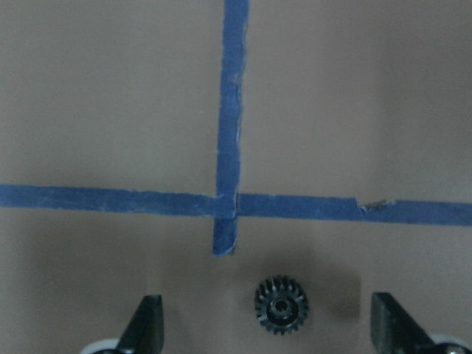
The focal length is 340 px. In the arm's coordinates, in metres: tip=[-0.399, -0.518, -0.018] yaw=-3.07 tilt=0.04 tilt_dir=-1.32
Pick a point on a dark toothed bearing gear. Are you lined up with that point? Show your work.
Dark toothed bearing gear: at (282, 305)
Where the gripper would land: (264, 300)
Gap right in the image ≈ 0.007 m
Gap up in the image ≈ 0.004 m
Image right, in the arm's axes = (cos(yaw), sin(yaw)) = (cos(-3.07), sin(-3.07)) = (-0.997, -0.072)
Image up, in the arm's axes = (-sin(yaw), cos(yaw)) = (0.072, -0.997)
Move = gap right · image right + gap up · image up = 0.007 · (-0.997, -0.072) + 0.004 · (0.072, -0.997) = (-0.007, -0.004) m
Target = tip + move = (-0.399, -0.518) + (-0.007, -0.004) = (-0.406, -0.522) m
Distance to move = √((-0.007)² + (-0.004)²) = 0.008 m
Lined up (within 0.02 m)? 0.008 < 0.02, so yes
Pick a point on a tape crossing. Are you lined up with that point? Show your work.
Tape crossing: at (227, 203)
Where the gripper would land: (264, 300)
Gap right in the image ≈ -0.016 m
Gap up in the image ≈ 0.048 m
Image right, in the arm's axes = (cos(yaw), sin(yaw)) = (cos(-3.07), sin(-3.07)) = (-0.997, -0.072)
Image up, in the arm's axes = (-sin(yaw), cos(yaw)) = (0.072, -0.997)
Move = gap right · image right + gap up · image up = -0.016 · (-0.997, -0.072) + 0.048 · (0.072, -0.997) = (0.019, -0.047) m
Target = tip + move = (-0.399, -0.518) + (0.019, -0.047) = (-0.380, -0.565) m
Distance to move = √(0.019² + (-0.047)²) = 0.051 m
Lined up (within 0.02 m)? 0.051 ≥ 0.02, so no
